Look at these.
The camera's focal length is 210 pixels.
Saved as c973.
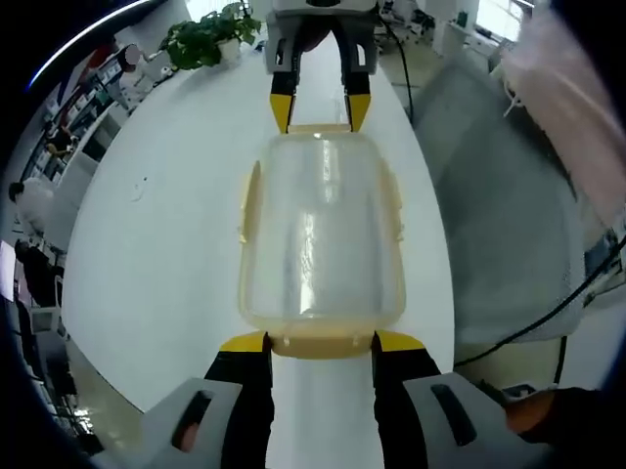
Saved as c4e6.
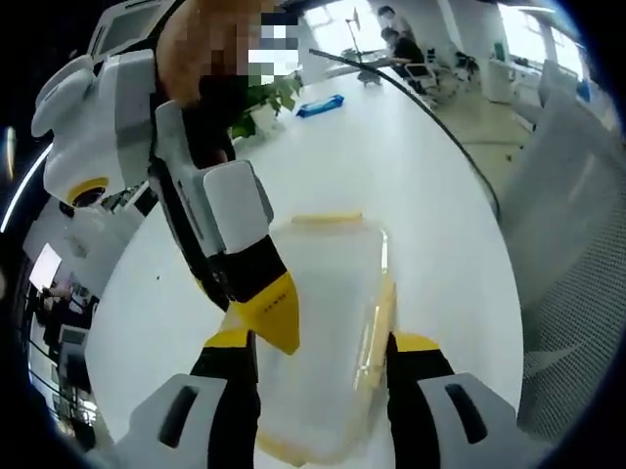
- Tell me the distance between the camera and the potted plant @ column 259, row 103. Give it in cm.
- The potted plant @ column 259, row 103 sits about 56.5 centimetres away.
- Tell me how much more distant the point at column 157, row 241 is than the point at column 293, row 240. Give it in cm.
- Around 20.2 centimetres, I think.
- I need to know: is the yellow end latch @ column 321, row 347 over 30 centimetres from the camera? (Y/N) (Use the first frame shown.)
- N
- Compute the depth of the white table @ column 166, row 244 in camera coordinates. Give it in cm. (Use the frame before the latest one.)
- Depth: 27.8 centimetres.
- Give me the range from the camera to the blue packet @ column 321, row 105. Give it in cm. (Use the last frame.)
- 64.7 centimetres or so.
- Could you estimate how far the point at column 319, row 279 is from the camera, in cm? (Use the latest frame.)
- It's 22.1 centimetres away.
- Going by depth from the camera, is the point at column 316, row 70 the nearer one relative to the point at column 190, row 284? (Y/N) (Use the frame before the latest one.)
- N
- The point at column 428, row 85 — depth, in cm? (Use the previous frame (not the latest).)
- 28.3 centimetres or so.
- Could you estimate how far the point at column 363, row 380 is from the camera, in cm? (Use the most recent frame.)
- Roughly 13.9 centimetres from the viewpoint.
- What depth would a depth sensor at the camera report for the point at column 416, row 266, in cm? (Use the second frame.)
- Somewhere near 19.0 centimetres.
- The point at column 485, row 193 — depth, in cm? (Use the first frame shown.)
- It's about 23.8 centimetres away.
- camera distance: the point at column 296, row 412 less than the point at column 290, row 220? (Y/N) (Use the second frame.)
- Y
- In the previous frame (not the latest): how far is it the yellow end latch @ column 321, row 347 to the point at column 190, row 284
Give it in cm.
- Somewhere around 23.3 centimetres.
